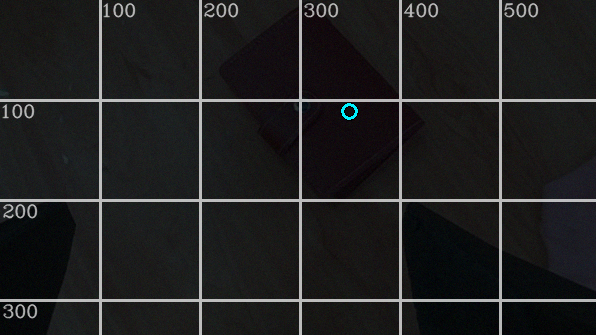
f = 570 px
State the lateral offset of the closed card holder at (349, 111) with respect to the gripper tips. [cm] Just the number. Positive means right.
6.3

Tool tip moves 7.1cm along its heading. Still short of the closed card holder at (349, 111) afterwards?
yep

